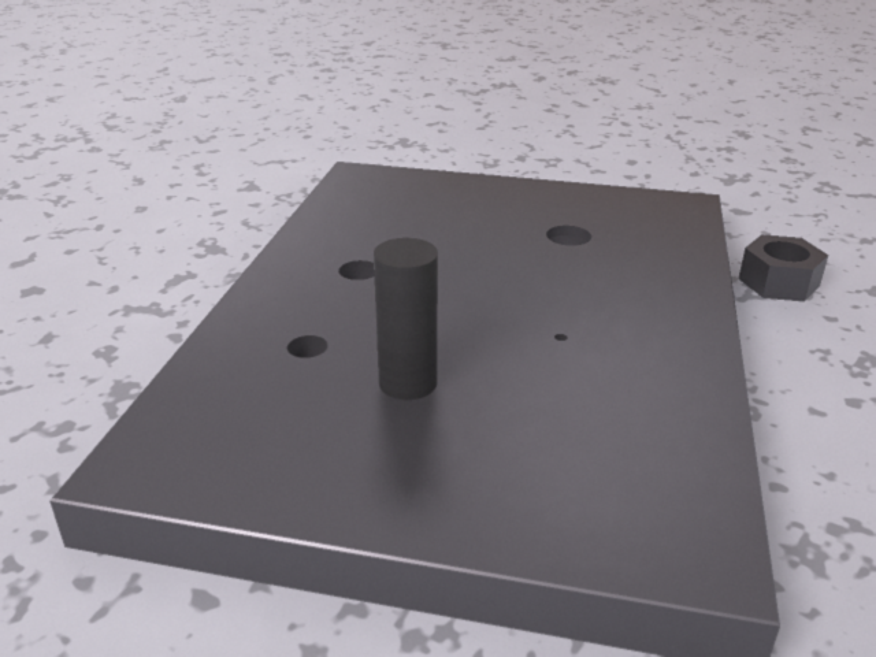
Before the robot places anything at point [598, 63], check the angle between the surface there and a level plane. 0 degrees
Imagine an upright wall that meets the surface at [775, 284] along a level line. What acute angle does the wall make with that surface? 0 degrees
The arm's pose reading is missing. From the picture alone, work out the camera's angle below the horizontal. 33 degrees
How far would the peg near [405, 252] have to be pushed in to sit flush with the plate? 0.041 m
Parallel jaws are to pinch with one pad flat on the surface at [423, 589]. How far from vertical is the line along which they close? 90 degrees
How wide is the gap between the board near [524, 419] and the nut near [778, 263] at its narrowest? 0.007 m
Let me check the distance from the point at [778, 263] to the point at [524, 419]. 0.136 m
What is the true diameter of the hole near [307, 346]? 0.012 m
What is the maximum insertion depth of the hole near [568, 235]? 0.004 m
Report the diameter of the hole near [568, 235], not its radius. 0.017 m
